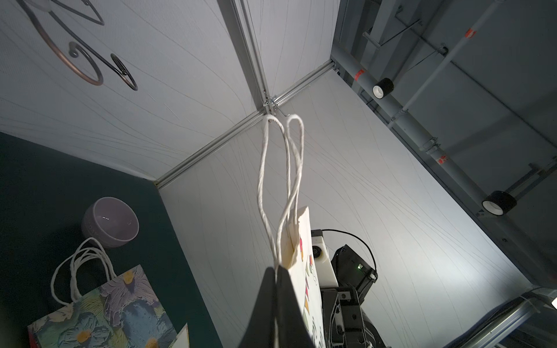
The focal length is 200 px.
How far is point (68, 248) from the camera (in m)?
0.39
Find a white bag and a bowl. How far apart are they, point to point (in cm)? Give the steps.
White bag: at (285, 248), depth ≈ 11.8 cm
Bowl: at (109, 222), depth ≈ 47.6 cm
Gap across the image ≈ 41.9 cm
Depth gap = 47.6 − 11.8 = 35.8 cm
Distance = √(gap across the image² + depth gap²) = √(41.9² + 35.8²) = 55.1 cm
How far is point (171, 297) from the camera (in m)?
0.55
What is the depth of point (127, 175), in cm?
67.8
